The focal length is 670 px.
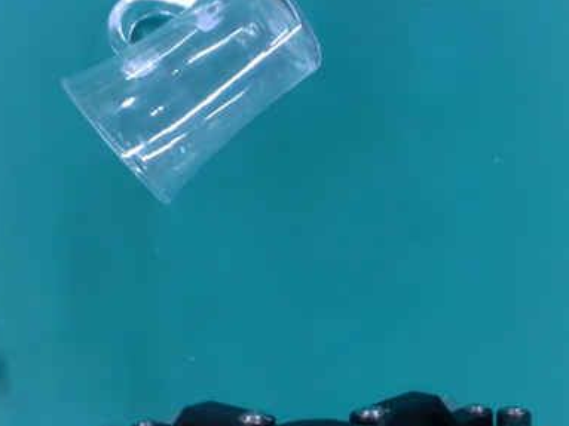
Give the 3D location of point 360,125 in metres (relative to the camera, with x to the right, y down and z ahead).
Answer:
(0.051, -0.058, 0.446)

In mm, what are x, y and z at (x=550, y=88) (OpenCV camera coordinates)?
(177, -83, 443)

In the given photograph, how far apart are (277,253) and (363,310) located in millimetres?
70

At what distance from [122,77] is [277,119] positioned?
0.332 feet

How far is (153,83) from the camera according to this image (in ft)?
1.342

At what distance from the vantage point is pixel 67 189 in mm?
452

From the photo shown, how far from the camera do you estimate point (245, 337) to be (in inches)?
17.63

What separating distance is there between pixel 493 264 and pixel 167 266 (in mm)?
218

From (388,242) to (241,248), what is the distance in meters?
0.098

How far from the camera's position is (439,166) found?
44.4 cm

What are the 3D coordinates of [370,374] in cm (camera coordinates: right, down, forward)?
(5.8, 10.9, 44.5)

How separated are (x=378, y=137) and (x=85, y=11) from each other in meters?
0.209

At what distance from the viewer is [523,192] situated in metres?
0.443

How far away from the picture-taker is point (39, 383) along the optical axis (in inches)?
17.76

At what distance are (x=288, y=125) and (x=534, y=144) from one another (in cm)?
16.4

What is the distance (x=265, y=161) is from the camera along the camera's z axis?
0.448 m

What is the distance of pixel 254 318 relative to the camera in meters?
0.448

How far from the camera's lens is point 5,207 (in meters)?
0.453
